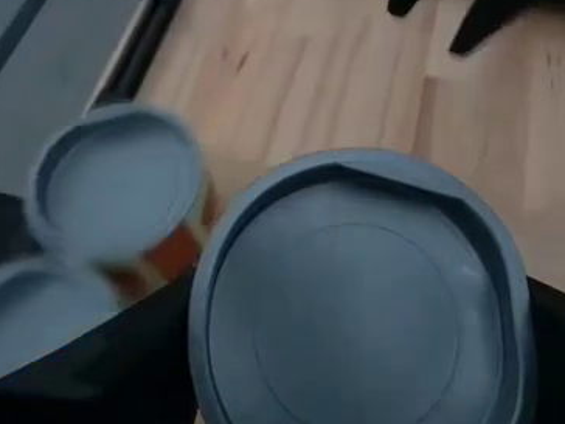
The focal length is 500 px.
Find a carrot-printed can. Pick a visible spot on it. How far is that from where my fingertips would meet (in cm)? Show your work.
Where the fingertips would meet: at (367, 299), depth ≈ 11.0 cm
Carrot-printed can: at (121, 201), depth ≈ 17.9 cm
Forward = object depth − fingertip depth = 17.9 − 11.0 = 6.9 cm
Right of the fingertips ≈ -8.1 cm
Down from the fingertips ≈ -2.3 cm
Straight-line distance = √(forward² + right² + down²) = √(6.9² + (-8.1)² + (-2.3)²) = 10.9 cm
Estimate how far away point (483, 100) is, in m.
0.429
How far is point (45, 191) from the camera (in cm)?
18.3
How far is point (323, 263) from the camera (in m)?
0.097
